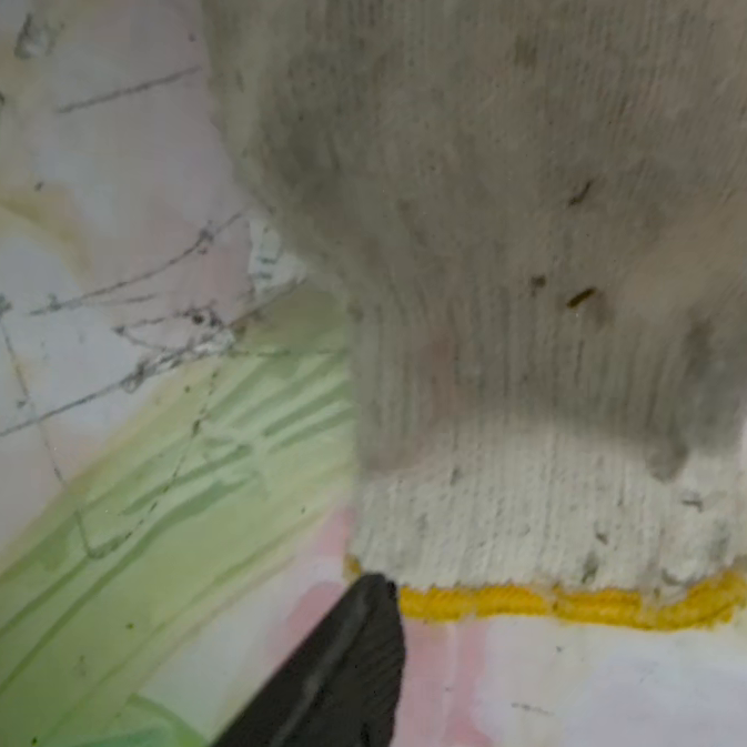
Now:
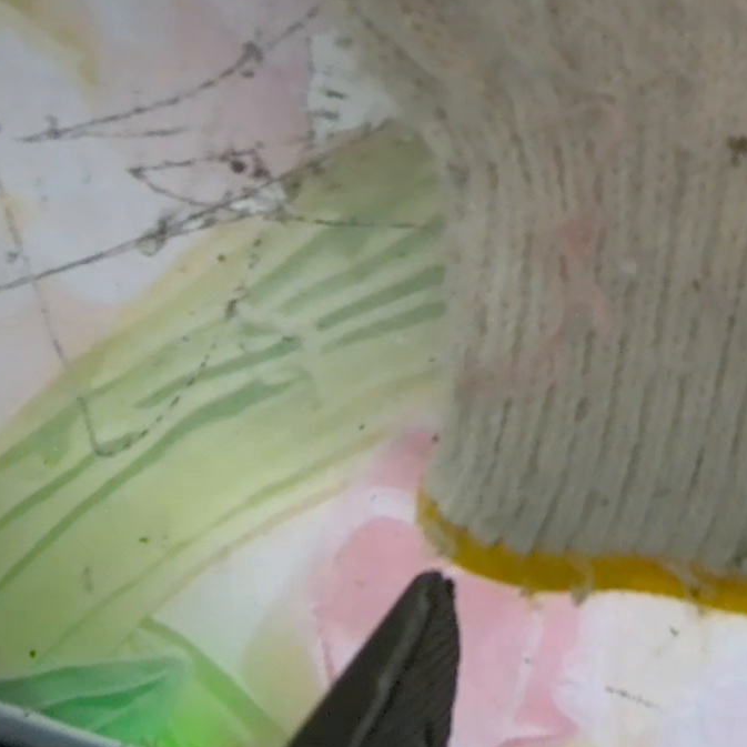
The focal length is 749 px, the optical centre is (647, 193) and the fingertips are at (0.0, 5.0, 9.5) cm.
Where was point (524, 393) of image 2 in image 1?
[411, 468]
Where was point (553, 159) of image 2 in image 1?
[418, 300]
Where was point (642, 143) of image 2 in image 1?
[475, 285]
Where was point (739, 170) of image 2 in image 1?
[540, 298]
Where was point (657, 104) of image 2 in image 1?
[482, 259]
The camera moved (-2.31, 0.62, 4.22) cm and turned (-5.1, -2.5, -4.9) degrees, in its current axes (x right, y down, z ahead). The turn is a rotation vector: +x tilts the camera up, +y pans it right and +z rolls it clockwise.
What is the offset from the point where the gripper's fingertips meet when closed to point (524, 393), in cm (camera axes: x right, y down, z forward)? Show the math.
In image 1: (411, 468)
Lens distortion: small
Corrected for the turn = (411, 468) rotated by (5.1, 2.5, 4.9) degrees = (433, 373)
Disparity in x = 433 - 524 = -91 px
Pixels from centre = 433 - 647 = -214 px
Depth = (focal length · move right - pixels from centre · move ahead) / disparity = (749 · (-2.31) - (-214) · 4.22) / (-91) = (-1730.19 - (-903.08)) / (-91) = -827.11 / (-91) = 9.1 cm
Right of the camera = (x - centre x) · depth / focal length = (524 - 647) · 9.1 / 749 = -1.5 cm
Down from the camera = (y - centre y) · depth / focal length = (393 - 193) · 9.1 / 749 = 2.4 cm
Offset = (right, down, depth) - fingertips = (-1.5, 2.4, 9.1) - (0.0, 5.0, 9.5) = (-1.5, -2.6, -0.4) cm
Between the fingers? no
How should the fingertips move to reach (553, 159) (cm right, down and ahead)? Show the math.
In image 1: (418, 300)
Lens distortion: small
Corrected for the turn = (418, 300) rotated by (5.1, 2.5, 4.9) degrees = (450, 214)
Disparity in x = 450 - 553 = -103 px
Pixels from centre = 450 - 647 = -197 px
Depth = (focal length · move right - pixels from centre · move ahead) / disparity = (749 · (-2.31) - (-197) · 4.22) / (-103) = (-1730.19 - (-831.34)) / (-103) = -898.85 / (-103) = 8.7 cm
Right of the camera = (x - centre x) · depth / focal length = (553 - 647) · 8.7 / 749 = -1.1 cm
Down from the camera = (y - centre y) · depth / focal length = (159 - 193) · 8.7 / 749 = -0.4 cm
Offset = (right, down, depth) - fingertips = (-1.1, -0.4, 8.7) - (0.0, 5.0, 9.5) = (-1.1, -5.4, -0.8) cm
Between the fingers? no
